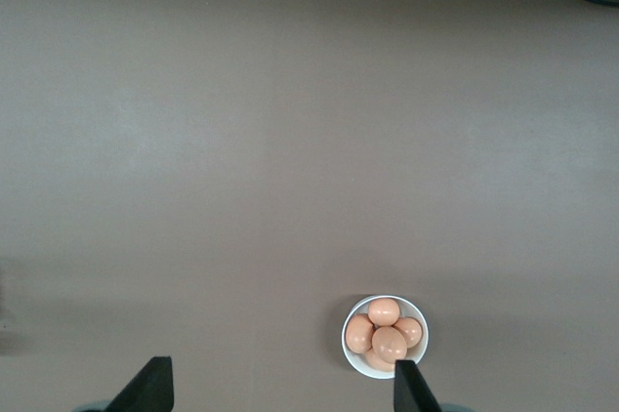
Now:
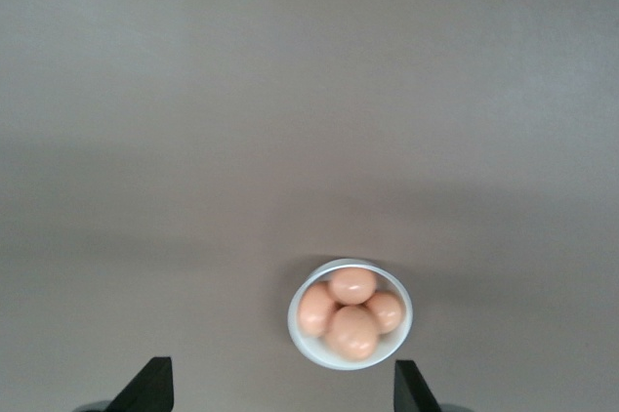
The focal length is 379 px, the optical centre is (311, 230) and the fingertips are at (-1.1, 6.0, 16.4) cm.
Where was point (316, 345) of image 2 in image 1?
[360, 361]
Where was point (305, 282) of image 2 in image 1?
[349, 313]
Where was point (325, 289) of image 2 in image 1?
[365, 317]
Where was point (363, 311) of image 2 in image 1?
[394, 329]
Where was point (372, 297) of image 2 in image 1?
[399, 319]
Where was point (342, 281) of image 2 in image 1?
[376, 308]
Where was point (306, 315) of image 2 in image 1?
[352, 337]
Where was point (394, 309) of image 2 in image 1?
[416, 328]
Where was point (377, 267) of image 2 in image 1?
[401, 298]
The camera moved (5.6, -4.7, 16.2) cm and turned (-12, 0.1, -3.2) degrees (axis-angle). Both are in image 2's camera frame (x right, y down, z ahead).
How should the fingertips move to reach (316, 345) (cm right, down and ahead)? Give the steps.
Match in image 1: (360, 361)
Lens distortion: small
Without the rotation = (360, 361) rotated by (12, -0.1, 3.2) degrees = (352, 279)
Parallax in y = 279 - 345 = -66 px
Pixels from centre = 279 - 230 = 49 px
Depth = (focal length · move down - pixels from centre · move ahead) / parallax = (379 · (-4.7) - 49 · 16.2) / (-66) = (-1781.3 - 793.8) / (-66) = -2575.1 / (-66) = 39.0 cm
Right of the camera = (x - centre x) · depth / focal length = (316 - 311) · 39.0 / 379 = 0.5 cm
Down from the camera = (y - centre y) · depth / focal length = (345 - 230) · 39.0 / 379 = 11.8 cm
Offset = (right, down, depth) - fingertips = (0.5, 11.8, 39.0) - (-1.1, 6.0, 16.4) = (1.6, 5.8, 22.6) cm
Between the fingers? no
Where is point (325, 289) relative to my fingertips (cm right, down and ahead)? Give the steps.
Match in image 1: (365, 317)
Lens distortion: small
Without the rotation = (365, 317) rotated by (12, -0.1, 3.2) degrees = (360, 239)
Parallax in y = 239 - 289 = -50 px
Pixels from centre = 239 - 230 = 9 px
Depth = (focal length · move down - pixels from centre · move ahead) / parallax = (379 · (-4.7) - 9 · 16.2) / (-50) = (-1781.3 - 145.8) / (-50) = -1927.1 / (-50) = 38.5 cm
Right of the camera = (x - centre x) · depth / focal length = (325 - 311) · 38.5 / 379 = 1.4 cm
Down from the camera = (y - centre y) · depth / focal length = (289 - 230) · 38.5 / 379 = 6.0 cm
Offset = (right, down, depth) - fingertips = (1.4, 6.0, 38.5) - (-1.1, 6.0, 16.4) = (2.5, 0.0, 22.1) cm
Between the fingers? no
